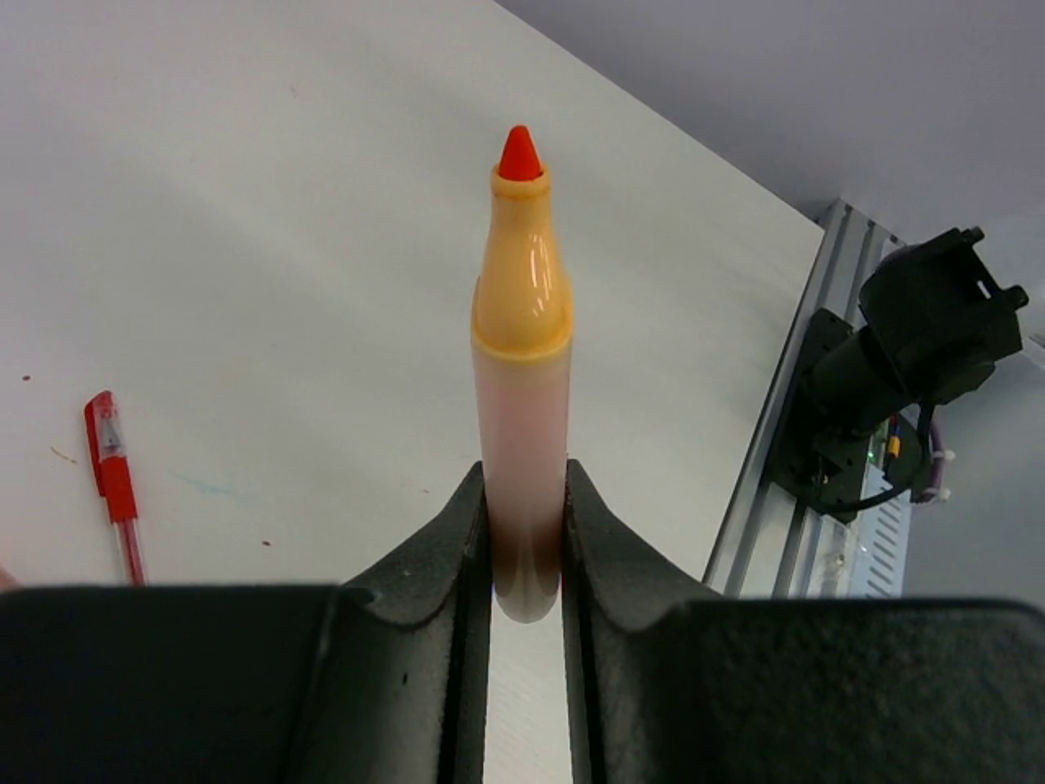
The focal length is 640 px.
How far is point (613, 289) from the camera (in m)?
0.48
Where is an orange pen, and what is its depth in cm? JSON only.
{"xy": [524, 298], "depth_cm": 8.2}
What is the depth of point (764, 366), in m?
0.50
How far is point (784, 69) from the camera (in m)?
0.63
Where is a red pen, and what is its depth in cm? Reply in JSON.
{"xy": [100, 412], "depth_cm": 29.6}
